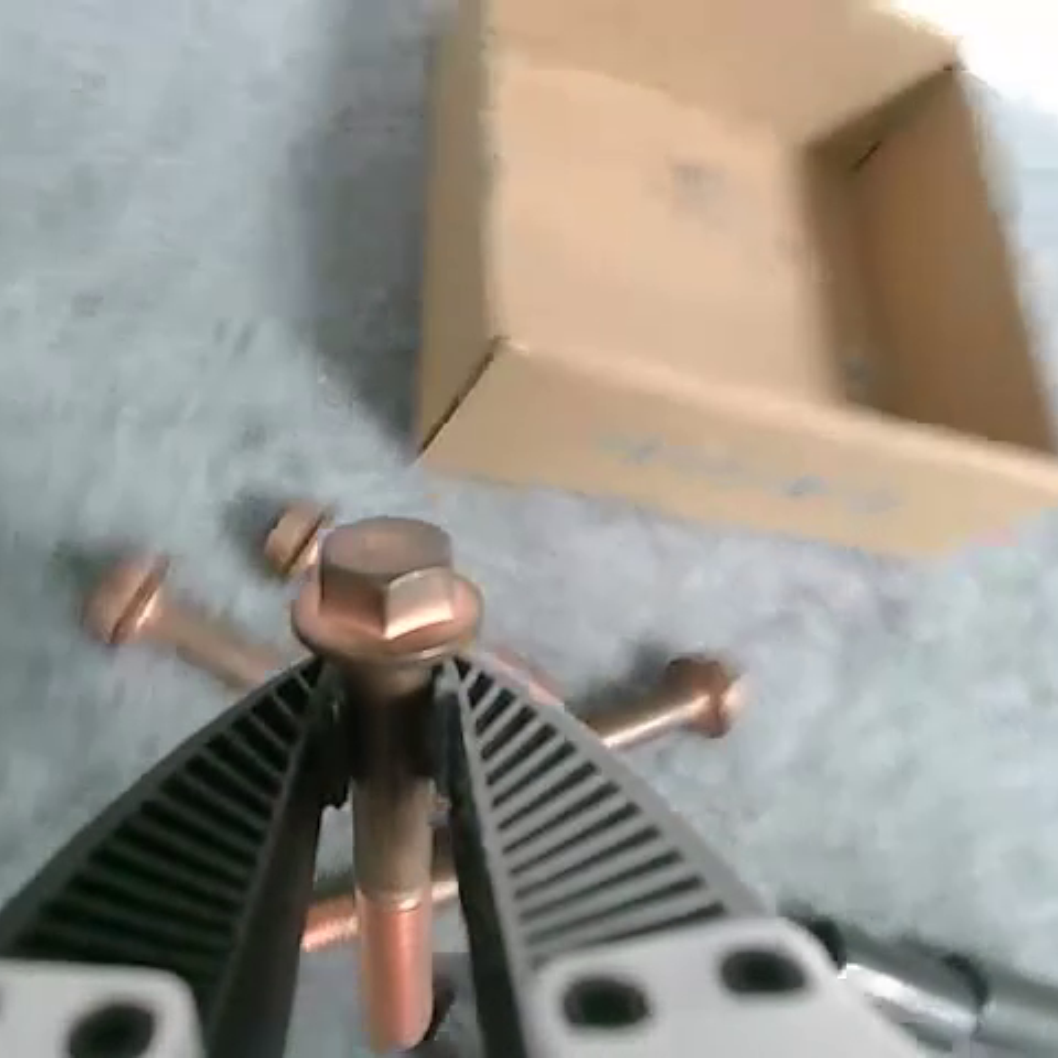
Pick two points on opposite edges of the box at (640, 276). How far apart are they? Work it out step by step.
Physical size ≈ 16.3 cm
Edge pixels: (426, 276), (1017, 276)
Size in the image = 1017 − 426 = 591 px
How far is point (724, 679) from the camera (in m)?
0.23
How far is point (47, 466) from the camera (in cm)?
20.8
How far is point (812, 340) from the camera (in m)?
0.31
